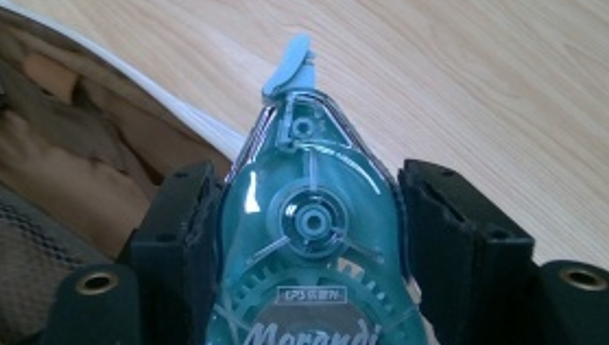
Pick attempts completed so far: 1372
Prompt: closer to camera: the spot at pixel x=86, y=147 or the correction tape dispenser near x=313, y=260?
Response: The correction tape dispenser near x=313, y=260

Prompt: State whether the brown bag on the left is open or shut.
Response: The brown bag is open.

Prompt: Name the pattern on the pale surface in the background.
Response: Light wood grain

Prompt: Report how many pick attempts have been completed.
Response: 1372 pick attempts have been completed.

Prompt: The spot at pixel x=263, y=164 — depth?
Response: 9.4 centimetres

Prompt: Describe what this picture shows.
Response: A black gripper holds a translucent teal correction tape dispenser above a light wood-grain surface, with an open brown bag on the left.

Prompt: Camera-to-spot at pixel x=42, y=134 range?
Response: 26.4 centimetres

